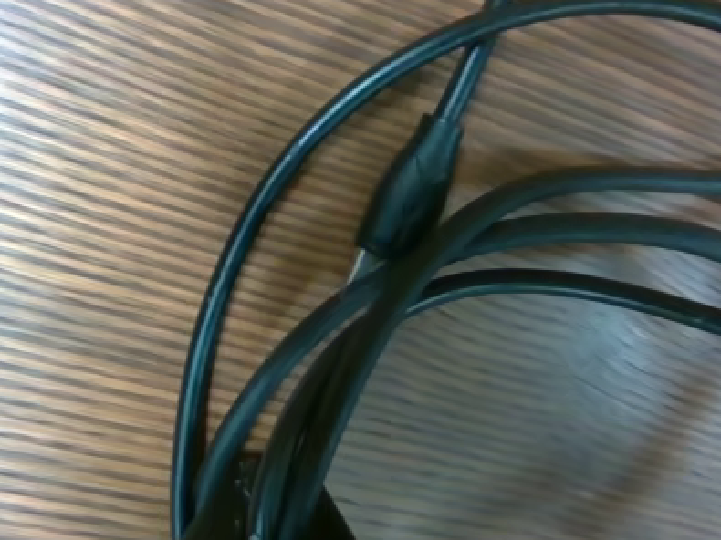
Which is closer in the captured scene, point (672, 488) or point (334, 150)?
point (334, 150)

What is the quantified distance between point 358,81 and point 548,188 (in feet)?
0.115

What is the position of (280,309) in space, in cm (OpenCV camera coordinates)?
(-1.3, 0.6, 9.1)

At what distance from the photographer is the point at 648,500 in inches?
4.85

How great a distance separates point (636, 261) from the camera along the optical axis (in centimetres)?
11.0

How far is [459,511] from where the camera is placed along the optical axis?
11.0cm

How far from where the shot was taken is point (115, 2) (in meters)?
0.074

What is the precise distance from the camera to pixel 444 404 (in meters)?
0.104

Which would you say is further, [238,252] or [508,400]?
[508,400]

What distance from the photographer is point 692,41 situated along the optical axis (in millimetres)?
103

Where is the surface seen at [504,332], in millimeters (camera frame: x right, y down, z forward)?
(24, 11, 104)

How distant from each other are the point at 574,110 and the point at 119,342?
7.9 centimetres

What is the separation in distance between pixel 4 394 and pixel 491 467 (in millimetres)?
83

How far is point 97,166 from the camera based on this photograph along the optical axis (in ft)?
0.255

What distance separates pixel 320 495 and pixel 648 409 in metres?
0.071

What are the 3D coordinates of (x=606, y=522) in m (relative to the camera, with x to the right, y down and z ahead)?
(0.047, 0.049, 0.121)

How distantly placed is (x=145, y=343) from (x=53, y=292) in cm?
1.5

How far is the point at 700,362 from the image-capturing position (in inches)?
4.68

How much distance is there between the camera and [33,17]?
7.2 centimetres

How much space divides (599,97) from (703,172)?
0.080ft
